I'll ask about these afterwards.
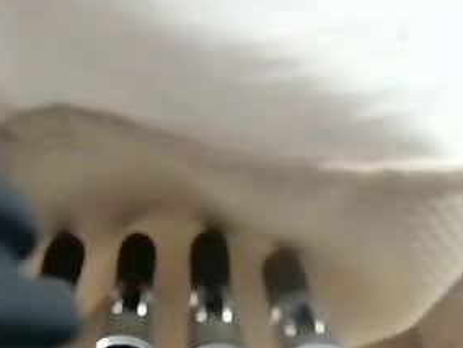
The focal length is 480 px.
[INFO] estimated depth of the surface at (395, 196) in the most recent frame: 0.12 m
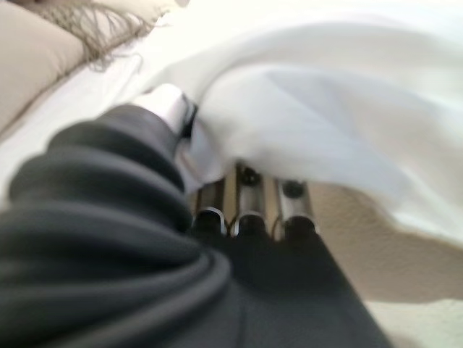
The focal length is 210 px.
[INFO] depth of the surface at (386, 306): 0.16 m
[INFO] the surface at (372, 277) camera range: 0.17 m
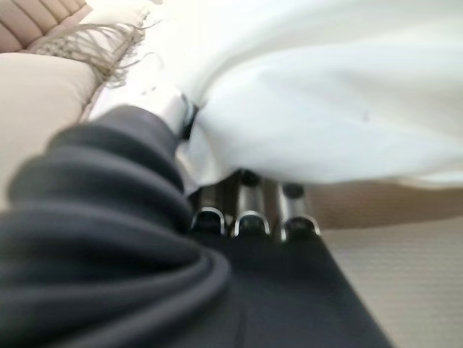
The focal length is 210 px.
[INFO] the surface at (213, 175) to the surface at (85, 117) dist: 0.54 m
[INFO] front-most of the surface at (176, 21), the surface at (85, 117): The surface at (85, 117)
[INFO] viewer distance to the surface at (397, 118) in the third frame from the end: 0.11 m
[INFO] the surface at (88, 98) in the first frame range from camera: 0.10 m
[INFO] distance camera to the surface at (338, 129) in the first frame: 0.11 m
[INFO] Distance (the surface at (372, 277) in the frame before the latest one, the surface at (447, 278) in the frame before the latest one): 0.05 m
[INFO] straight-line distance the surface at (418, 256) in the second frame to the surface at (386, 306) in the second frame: 0.05 m
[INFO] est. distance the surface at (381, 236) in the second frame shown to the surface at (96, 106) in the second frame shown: 0.53 m
